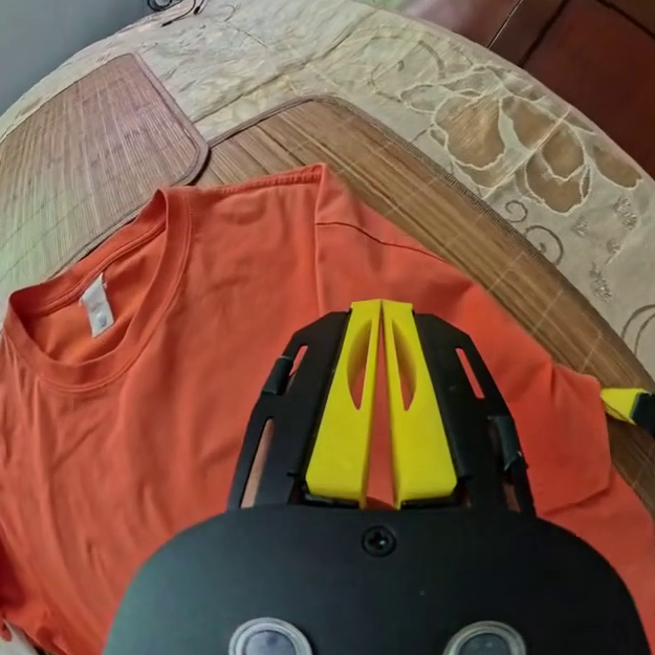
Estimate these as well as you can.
Estimate depth: the spot at (626, 222). Give it in inches. Leave out the unit.
8.0
What's the z-distance of the spot at (290, 128) from the camera in inches? Leave out the unit.
12.1
What's the distance to the spot at (594, 367) from the camera position in inches? Leave out the unit.
8.2
Looking at this photo, what's the depth of the spot at (252, 79) in inches? Leave out the unit.
13.3
